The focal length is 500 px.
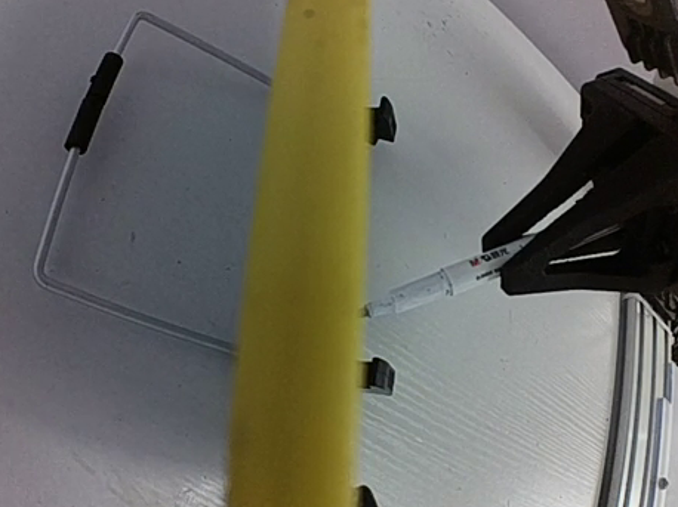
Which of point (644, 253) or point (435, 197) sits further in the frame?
point (435, 197)

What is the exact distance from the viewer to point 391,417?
25.4 cm

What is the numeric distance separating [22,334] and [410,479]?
7.85 inches

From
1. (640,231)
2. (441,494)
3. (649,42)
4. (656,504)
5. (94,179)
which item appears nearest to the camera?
(649,42)

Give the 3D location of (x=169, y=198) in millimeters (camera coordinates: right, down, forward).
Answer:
(-80, -26, 229)

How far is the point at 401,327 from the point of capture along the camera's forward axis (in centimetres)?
27.8

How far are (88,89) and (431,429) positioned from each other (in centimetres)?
25.6

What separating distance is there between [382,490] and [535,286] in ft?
0.44

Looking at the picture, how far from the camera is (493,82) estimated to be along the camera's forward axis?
439mm

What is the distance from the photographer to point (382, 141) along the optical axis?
0.32 metres

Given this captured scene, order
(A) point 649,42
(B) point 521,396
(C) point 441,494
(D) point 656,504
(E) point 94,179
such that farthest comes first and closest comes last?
(D) point 656,504 > (B) point 521,396 > (C) point 441,494 > (E) point 94,179 > (A) point 649,42

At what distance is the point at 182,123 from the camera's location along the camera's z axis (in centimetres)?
24.7

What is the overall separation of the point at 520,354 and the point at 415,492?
131 millimetres

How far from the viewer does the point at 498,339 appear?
318 millimetres

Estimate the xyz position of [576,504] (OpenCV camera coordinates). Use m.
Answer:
(0.174, 0.185, 0.311)

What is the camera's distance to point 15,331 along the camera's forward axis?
0.17 meters

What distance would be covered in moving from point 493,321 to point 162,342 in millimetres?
213

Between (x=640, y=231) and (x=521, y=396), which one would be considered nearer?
(x=640, y=231)

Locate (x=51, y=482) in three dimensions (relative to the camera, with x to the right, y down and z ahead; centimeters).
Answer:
(-11.1, 8.9, 15.9)

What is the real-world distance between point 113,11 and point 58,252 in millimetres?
148

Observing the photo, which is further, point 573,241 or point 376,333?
point 376,333

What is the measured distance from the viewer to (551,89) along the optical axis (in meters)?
0.51

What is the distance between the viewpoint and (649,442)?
14.74 inches
